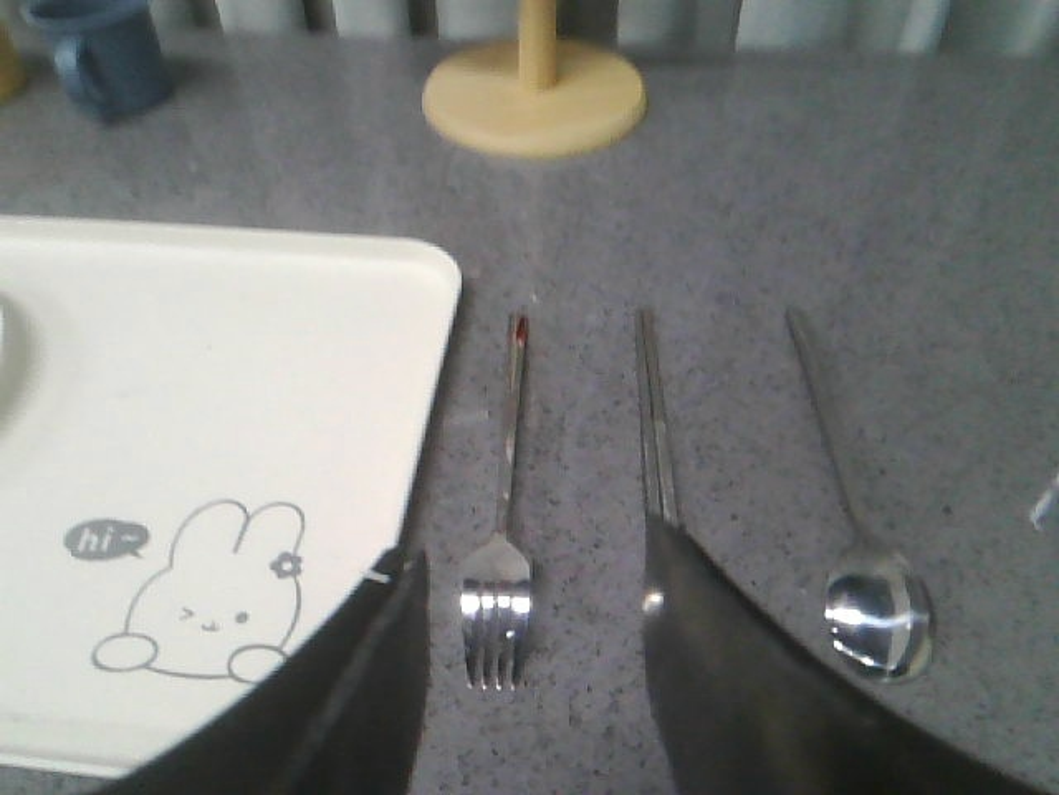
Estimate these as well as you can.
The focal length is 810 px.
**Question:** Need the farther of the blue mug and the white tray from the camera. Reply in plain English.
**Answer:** Looks like the blue mug.

